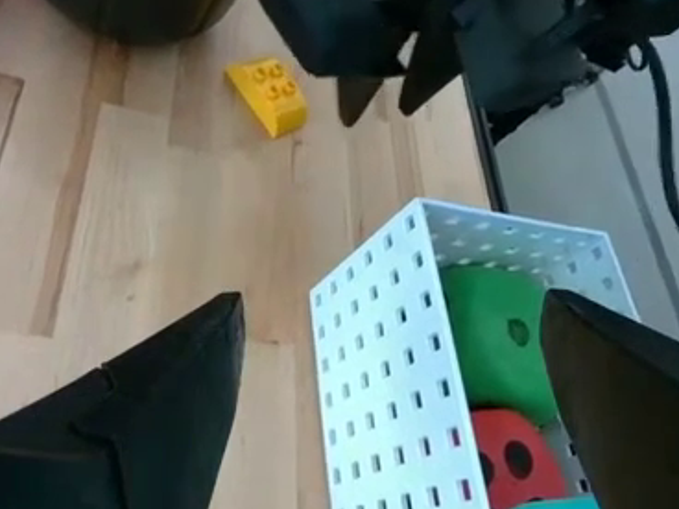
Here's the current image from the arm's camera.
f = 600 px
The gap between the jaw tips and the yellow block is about 0.33 meters.
